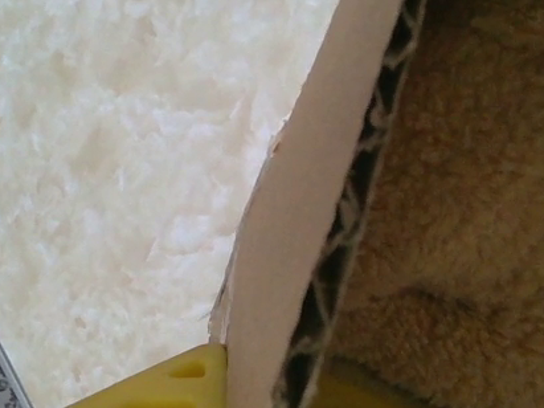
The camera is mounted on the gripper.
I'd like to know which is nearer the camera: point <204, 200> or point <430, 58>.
point <430, 58>
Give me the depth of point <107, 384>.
~44.1 cm
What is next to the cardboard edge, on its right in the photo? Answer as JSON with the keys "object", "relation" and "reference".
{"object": "brown fuzzy material", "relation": "right of", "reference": "cardboard edge"}
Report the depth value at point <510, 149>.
~13.6 cm
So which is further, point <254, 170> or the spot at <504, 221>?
point <254, 170>
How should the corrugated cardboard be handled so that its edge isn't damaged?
Hold it with light, even pressure so the corrugated layers don't get crushed.
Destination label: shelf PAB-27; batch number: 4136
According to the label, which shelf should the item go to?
Shelf PAB-27
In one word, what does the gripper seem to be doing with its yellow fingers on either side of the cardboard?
Grasping
